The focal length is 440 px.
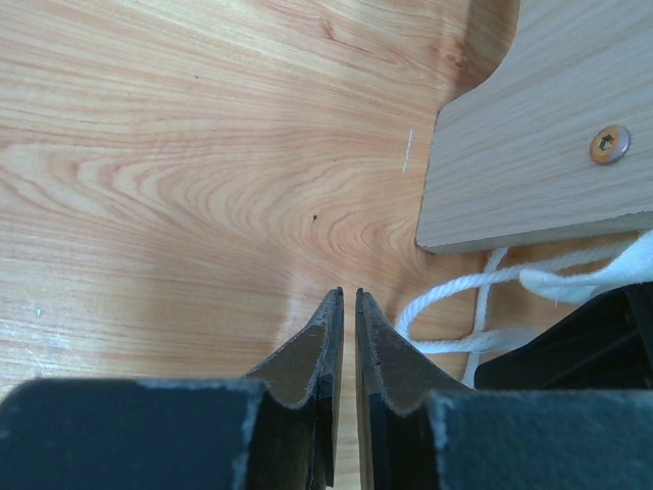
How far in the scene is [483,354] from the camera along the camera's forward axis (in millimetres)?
218

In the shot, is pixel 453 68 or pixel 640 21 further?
pixel 453 68

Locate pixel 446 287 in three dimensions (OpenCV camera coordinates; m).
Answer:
(0.057, 0.020, 0.207)

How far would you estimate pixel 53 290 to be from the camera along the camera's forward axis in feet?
0.497

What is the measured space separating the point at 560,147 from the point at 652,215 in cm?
4.1

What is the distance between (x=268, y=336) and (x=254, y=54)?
0.117 metres

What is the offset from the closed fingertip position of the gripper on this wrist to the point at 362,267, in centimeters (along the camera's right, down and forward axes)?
(0.8, -0.8, 4.9)

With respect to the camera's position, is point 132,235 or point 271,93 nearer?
point 132,235

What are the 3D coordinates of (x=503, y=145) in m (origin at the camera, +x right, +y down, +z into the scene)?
(0.070, -0.039, 0.169)

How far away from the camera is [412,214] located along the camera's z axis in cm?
21.1

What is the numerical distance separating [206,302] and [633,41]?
167 mm

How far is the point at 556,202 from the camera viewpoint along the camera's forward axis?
0.138 m

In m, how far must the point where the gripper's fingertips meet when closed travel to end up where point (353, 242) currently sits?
0.052

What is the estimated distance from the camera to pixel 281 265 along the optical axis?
7.21 inches

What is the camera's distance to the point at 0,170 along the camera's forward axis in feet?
0.489

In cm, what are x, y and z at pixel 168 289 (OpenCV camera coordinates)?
(-5.8, 1.6, 16.5)

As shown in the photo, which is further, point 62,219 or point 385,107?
point 385,107

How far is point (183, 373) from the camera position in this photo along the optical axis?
164mm

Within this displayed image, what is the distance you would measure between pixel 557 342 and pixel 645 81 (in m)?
0.098

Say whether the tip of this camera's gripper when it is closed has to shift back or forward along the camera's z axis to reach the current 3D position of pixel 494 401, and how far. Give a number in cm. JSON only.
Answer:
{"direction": "back", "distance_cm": 11.6}

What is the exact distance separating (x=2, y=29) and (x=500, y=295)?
23.5 cm

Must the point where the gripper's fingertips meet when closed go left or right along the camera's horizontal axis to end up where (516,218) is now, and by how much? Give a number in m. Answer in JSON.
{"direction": "right", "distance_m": 0.060}

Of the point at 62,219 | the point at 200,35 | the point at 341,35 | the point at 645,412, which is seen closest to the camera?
the point at 645,412

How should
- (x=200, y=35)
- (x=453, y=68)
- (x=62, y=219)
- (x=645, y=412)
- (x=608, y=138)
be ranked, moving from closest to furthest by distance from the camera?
(x=645, y=412) → (x=608, y=138) → (x=62, y=219) → (x=200, y=35) → (x=453, y=68)

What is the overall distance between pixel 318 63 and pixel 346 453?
171mm

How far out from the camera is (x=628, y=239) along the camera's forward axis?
0.410ft

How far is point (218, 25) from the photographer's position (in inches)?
7.21
